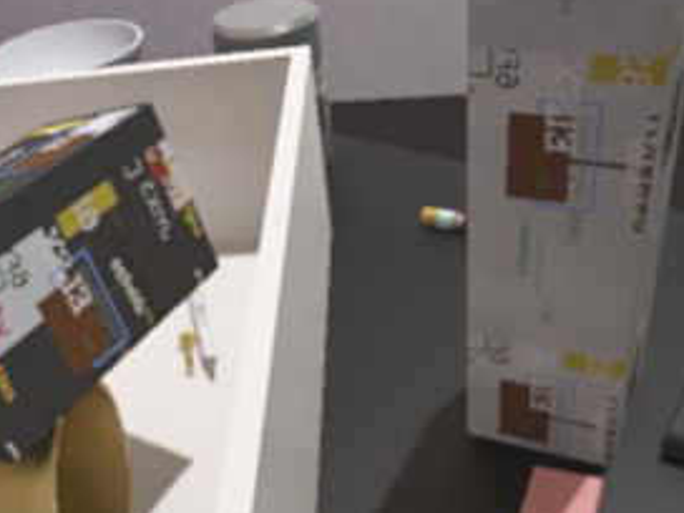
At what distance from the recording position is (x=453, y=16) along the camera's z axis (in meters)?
2.868

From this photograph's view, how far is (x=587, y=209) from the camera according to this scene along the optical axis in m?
0.334

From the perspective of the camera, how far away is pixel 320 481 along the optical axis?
15.74 inches

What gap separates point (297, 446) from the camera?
0.340m

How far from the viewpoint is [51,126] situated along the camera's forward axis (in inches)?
14.89
